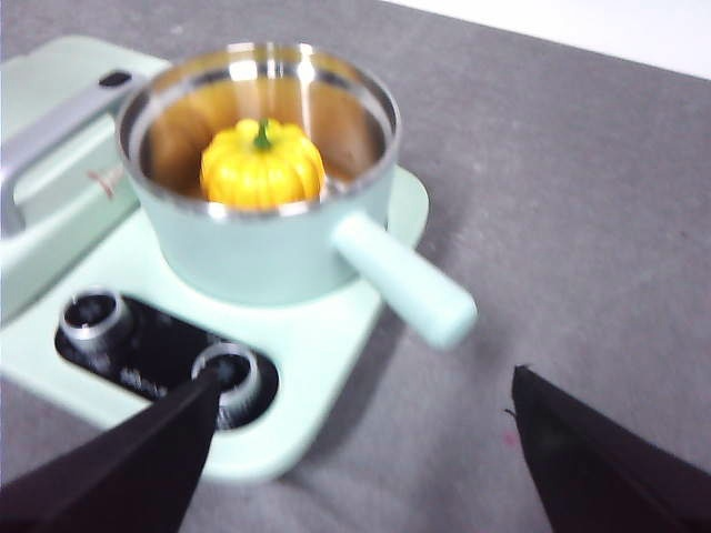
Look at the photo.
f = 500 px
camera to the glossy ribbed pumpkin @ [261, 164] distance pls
313 millimeters
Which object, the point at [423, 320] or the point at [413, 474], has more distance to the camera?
the point at [413, 474]
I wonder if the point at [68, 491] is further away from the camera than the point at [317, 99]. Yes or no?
no
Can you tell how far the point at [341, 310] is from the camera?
309 millimeters
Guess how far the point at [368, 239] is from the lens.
262 millimeters
